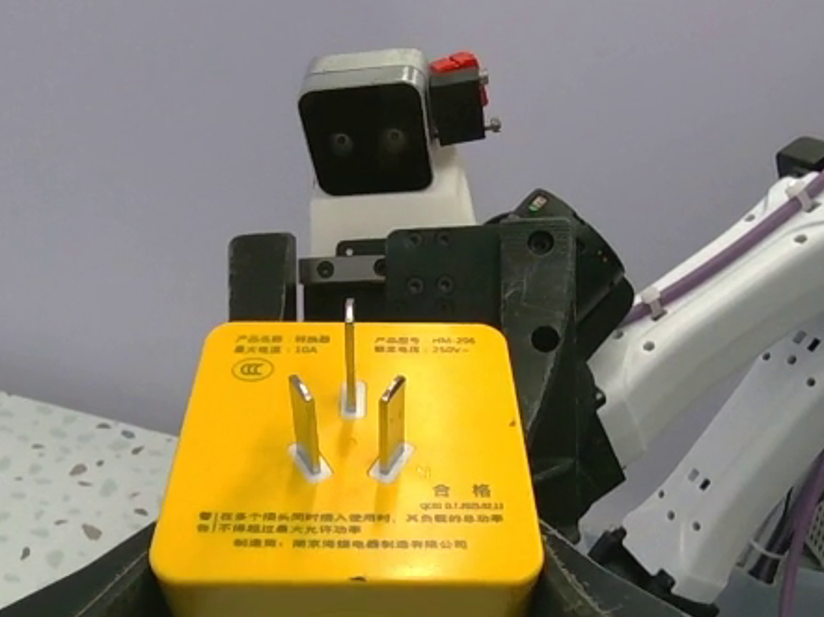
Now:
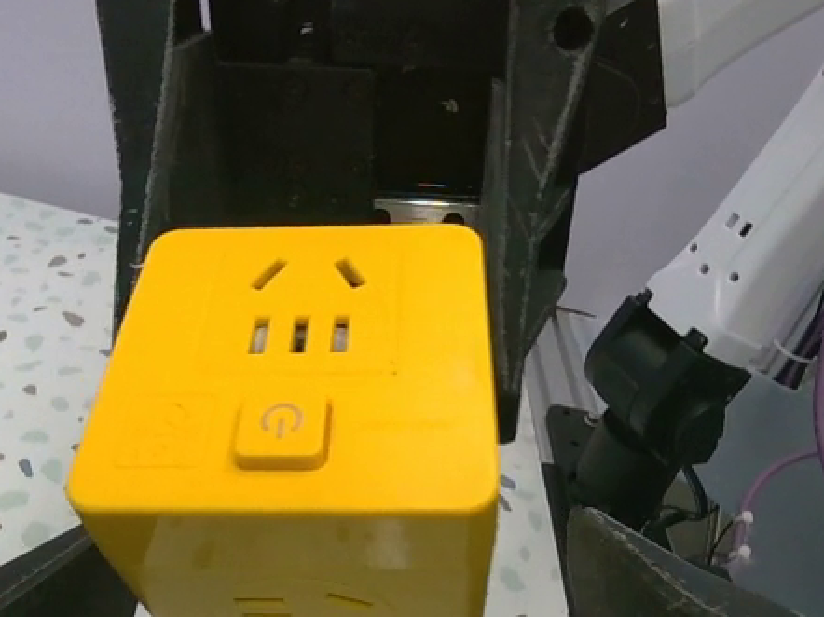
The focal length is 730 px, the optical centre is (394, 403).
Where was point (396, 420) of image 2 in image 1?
moved
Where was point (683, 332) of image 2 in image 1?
[653, 572]
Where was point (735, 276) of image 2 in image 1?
[697, 526]
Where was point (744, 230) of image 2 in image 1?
[704, 484]
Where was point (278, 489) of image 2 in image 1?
moved
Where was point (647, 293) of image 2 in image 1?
[622, 530]
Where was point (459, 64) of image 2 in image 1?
hidden
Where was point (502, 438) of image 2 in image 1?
moved
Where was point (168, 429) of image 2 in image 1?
moved
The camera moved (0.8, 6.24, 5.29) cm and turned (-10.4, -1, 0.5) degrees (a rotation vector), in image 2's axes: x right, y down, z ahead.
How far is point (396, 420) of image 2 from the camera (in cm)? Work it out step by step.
In image 1: it moved, so can't triangulate
Estimated depth ≈ 10.0 cm
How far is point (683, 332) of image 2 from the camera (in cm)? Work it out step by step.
In image 1: (653, 572)
Lens distortion: small
With the camera's turn undone = (653, 572) rotated by (10.4, 1, -0.5) degrees = (662, 435)
Disparity in y = 435 − 332 = 103 px
Pixels from centre = 435 − 403 = 32 px
Depth = (focal length × move down − pixels from centre × move ahead) / disparity = (730 × 6.24 − 32 × 5.29) / 103 = (4555.2 − 169.28) / 103 = 4385.92 / 103 = 42.6 cm
